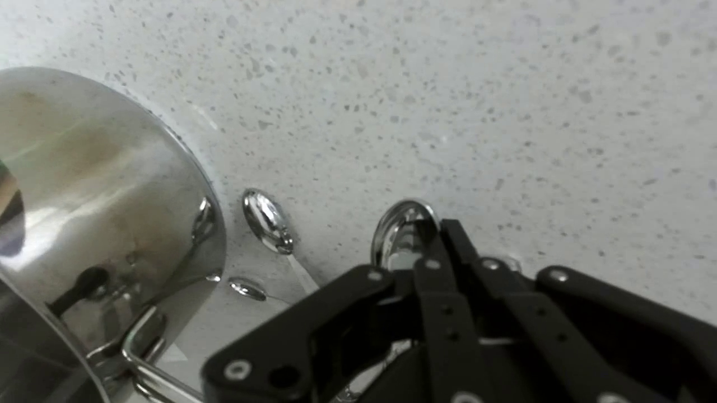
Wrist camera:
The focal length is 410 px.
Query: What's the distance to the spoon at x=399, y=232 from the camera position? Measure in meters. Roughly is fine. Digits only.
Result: 0.18
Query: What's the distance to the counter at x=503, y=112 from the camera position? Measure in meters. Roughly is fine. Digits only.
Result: 0.16
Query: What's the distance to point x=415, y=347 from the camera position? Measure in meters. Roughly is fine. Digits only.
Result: 0.09
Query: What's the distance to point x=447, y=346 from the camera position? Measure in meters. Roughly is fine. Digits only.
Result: 0.09
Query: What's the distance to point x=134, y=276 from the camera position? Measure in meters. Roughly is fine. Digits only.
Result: 0.16
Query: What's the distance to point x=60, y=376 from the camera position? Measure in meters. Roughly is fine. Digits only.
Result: 0.22
